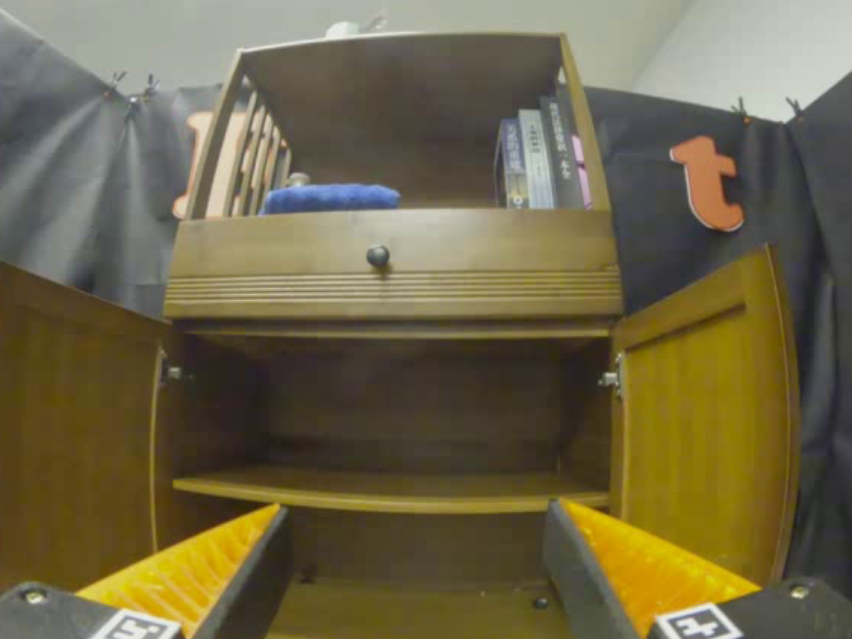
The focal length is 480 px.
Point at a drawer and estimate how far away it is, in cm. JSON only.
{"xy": [485, 262], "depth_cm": 55.2}
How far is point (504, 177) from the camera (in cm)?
77.5
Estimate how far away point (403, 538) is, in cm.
85.7
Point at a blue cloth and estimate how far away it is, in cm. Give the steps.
Pixel: (310, 197)
Edges: (265, 201), (398, 194)
Apparent span = sqrt((398 - 265)**2 + (201 - 194)**2) = 133 px
Real span ~ 17.9 cm
Distance from the camera = focal length * real span / apparent span = 480 * 17.9 / 133 = 64.6 cm
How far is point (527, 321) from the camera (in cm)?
53.6
